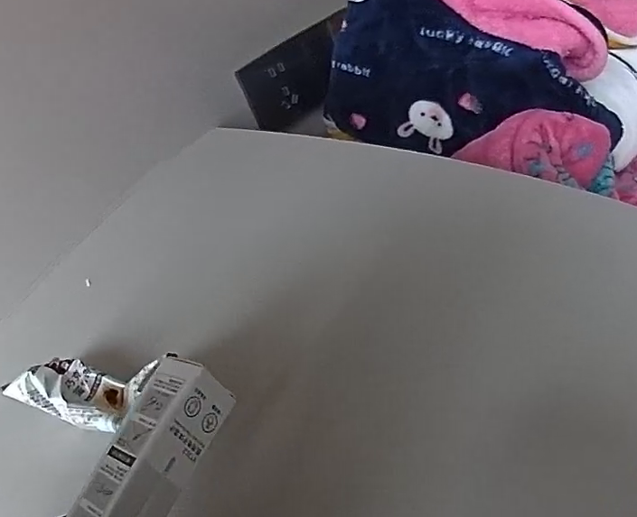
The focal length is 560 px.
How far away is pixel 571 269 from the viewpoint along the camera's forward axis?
9.90 inches

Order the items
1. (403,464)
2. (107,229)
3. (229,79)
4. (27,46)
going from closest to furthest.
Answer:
(403,464) → (27,46) → (107,229) → (229,79)

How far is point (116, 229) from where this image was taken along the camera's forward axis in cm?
45.3

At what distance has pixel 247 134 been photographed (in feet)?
1.613

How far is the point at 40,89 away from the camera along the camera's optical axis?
0.407 meters

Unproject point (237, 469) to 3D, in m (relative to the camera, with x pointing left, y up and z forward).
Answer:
(0.038, -0.092, 0.232)

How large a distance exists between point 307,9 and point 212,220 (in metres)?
0.309

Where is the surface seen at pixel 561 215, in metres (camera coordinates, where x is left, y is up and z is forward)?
(-0.129, 0.028, 0.282)

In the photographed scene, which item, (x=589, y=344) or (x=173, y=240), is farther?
(x=173, y=240)

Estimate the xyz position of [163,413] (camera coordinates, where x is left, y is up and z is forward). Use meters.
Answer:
(0.059, -0.055, 0.196)

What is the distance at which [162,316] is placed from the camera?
0.336 meters

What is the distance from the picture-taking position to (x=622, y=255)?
247 mm

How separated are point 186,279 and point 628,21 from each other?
2.019 feet

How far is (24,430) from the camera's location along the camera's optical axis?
0.312 meters

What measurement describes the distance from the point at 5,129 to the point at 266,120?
0.871 ft

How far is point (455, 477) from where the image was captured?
0.637 feet

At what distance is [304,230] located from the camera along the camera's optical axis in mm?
347

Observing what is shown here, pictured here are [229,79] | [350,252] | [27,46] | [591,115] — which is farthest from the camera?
[229,79]

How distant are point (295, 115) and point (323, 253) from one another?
0.311 m

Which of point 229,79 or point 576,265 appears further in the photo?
point 229,79

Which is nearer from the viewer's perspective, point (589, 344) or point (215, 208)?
point (589, 344)

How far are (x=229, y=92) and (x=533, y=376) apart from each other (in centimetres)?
42.9

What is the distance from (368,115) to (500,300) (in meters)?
0.319
